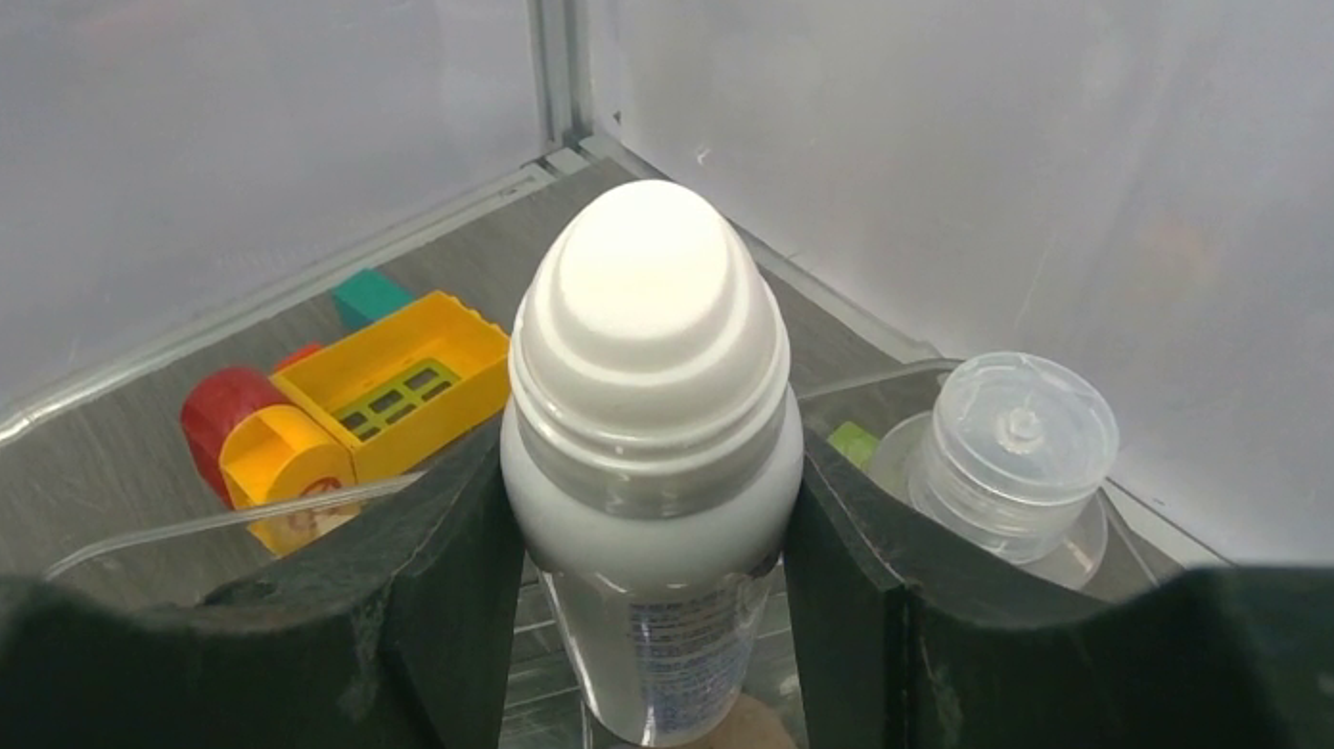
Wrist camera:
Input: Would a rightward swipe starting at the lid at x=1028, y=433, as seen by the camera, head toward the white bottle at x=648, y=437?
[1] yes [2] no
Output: 2
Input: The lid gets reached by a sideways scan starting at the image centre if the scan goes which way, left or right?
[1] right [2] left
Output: 1
